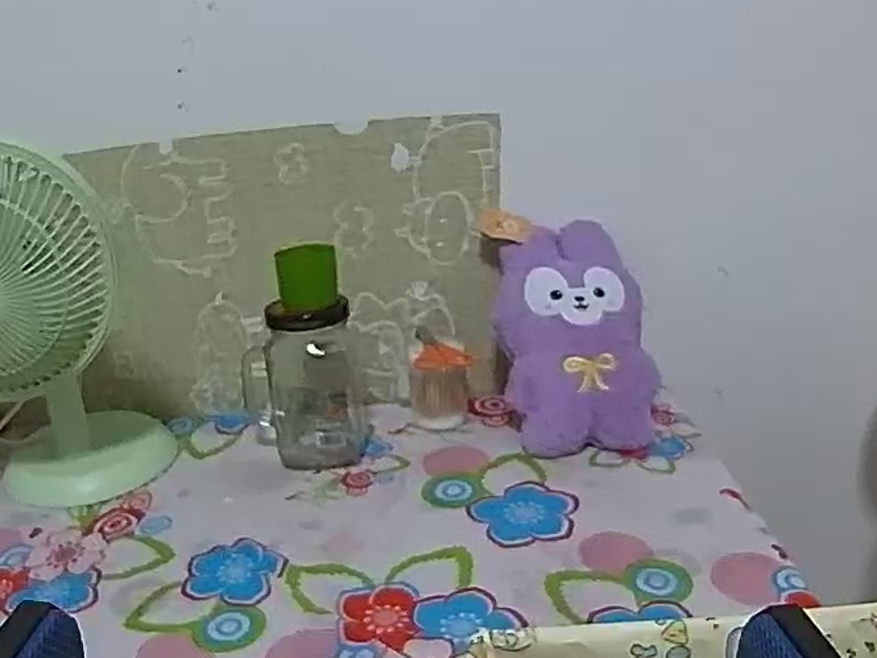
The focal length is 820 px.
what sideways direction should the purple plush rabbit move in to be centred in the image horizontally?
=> Left.
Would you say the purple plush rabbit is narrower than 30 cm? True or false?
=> True.
